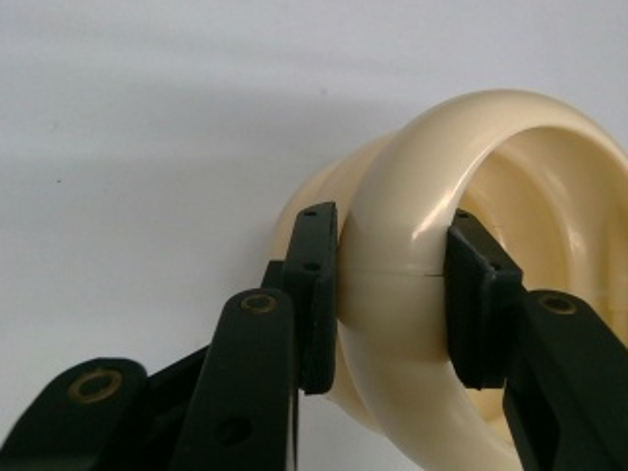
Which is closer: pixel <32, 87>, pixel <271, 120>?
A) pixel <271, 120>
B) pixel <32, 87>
B
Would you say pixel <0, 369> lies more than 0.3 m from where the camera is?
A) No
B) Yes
A
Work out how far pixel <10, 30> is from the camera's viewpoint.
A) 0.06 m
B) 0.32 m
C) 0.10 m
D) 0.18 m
D
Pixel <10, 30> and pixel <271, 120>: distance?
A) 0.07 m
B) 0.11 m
B
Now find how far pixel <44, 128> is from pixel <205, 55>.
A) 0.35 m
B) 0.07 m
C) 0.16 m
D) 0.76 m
B
